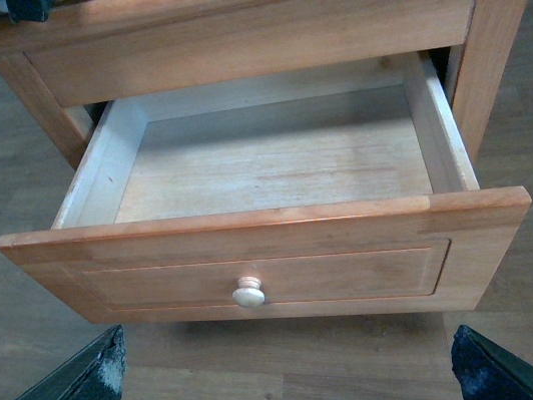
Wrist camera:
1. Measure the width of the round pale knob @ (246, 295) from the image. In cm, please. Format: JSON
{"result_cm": 2.2}
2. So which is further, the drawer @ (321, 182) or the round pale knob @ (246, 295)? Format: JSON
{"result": "drawer"}
